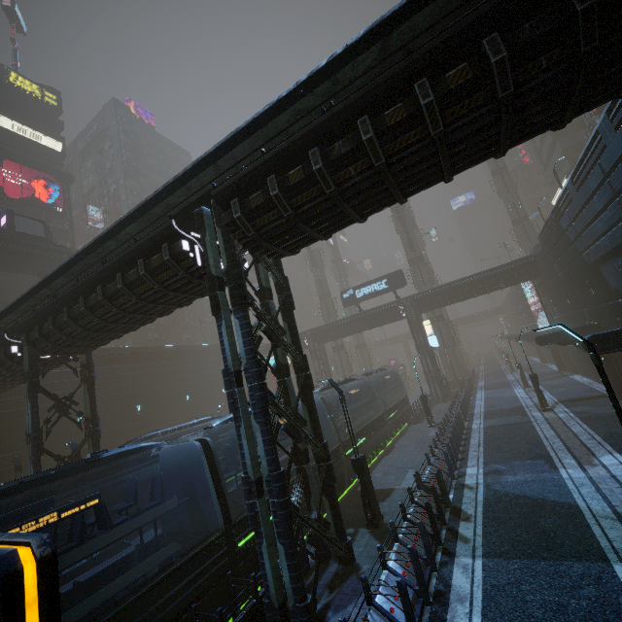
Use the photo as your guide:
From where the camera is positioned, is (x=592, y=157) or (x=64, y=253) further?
(x=64, y=253)

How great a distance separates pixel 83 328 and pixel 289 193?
11165mm

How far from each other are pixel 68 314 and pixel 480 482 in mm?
18761

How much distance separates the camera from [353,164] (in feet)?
25.0

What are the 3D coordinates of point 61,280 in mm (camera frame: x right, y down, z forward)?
(-10270, -1261, 12812)

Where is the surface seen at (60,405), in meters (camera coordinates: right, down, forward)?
(-12.89, 4.88, 16.02)

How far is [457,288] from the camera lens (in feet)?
109

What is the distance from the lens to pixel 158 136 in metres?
64.6

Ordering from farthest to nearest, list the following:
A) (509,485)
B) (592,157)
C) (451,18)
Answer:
(592,157), (509,485), (451,18)

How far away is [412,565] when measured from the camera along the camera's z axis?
760 centimetres

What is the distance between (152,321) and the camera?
14906mm

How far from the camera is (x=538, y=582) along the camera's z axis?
730 cm

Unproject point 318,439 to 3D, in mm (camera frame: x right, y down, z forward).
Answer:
(245, 4331, 10461)

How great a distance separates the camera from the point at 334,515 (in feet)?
32.7

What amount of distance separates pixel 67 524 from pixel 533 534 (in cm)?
1999

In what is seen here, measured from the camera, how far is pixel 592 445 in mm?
13953

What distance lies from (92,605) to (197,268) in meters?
8.59

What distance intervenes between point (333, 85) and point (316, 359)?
3608 cm

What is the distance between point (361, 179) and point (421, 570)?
9701 millimetres

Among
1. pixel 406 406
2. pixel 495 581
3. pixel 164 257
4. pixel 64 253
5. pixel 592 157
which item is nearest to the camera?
pixel 495 581

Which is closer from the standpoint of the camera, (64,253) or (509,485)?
(509,485)

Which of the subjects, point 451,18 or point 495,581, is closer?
point 451,18

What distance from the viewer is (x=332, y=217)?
916cm
